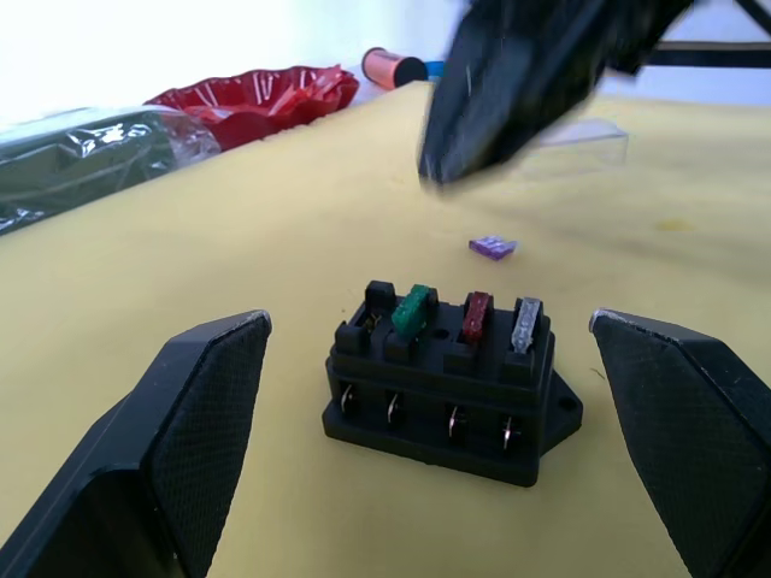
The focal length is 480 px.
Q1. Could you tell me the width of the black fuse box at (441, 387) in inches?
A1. 2

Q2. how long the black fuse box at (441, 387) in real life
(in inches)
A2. 3

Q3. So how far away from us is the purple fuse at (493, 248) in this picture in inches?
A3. 9

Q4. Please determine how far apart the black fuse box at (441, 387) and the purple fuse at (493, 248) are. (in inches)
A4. 5

